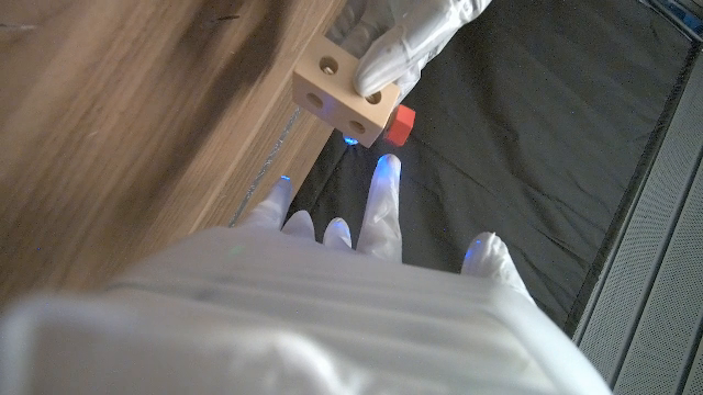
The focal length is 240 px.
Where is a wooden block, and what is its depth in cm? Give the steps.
Location: (341, 98)
Opposite edges: (297, 62), (388, 118)
Size in pixels = √((388 − 297)² + (118 − 62)²) = 107 px
Physical size ≈ 5.9 cm
Distance from the camera = focal length × physical size / size in pixels = 240 × 5.9 / 107 = 13.2 cm
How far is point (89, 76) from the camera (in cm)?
12.2
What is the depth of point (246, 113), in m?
0.257
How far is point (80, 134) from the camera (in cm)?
13.2
